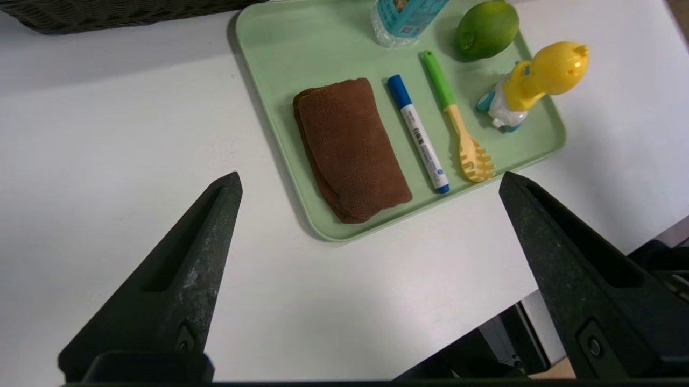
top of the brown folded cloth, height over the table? It reaches 5.9 centimetres.
